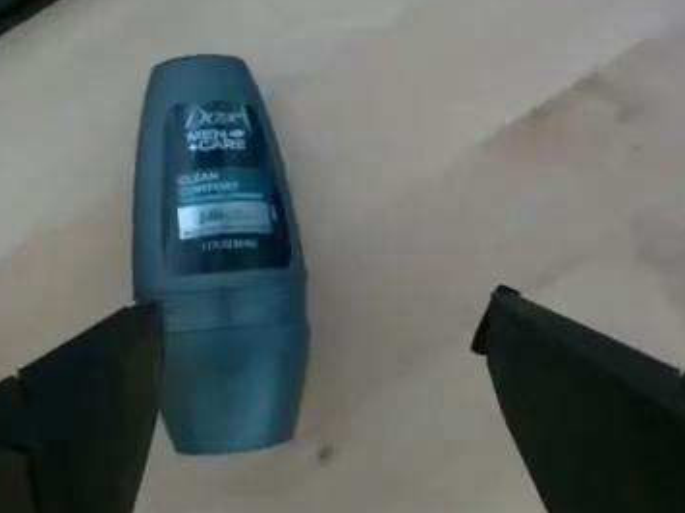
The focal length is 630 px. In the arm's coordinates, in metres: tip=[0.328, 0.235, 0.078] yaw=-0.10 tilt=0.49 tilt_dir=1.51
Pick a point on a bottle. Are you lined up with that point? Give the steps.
Bottle: pixel (217, 259)
Spot straight below the gripper: (309, 310)
Gap right in the image ≈ -0.022 m
Gap up in the image ≈ 0.012 m
Image right, in the arm's axes = (cos(yaw), sin(yaw)) = (cos(-0.10), sin(-0.10)) = (0.995, -0.100)
Image up, in the arm's axes = (-sin(yaw), cos(yaw)) = (0.100, 0.995)
Move = gap right × image right + gap up × image up = -0.022 × (0.995, -0.100) + 0.012 × (0.100, 0.995) = (-0.021, 0.014) m
New position = tip + move = (0.328, 0.235) + (-0.021, 0.014) = (0.307, 0.249) m
Distance to move = √((-0.021)² + 0.014²) = 0.025 m
Lined up (within 0.02 m)? 0.025 ≥ 0.02, so no
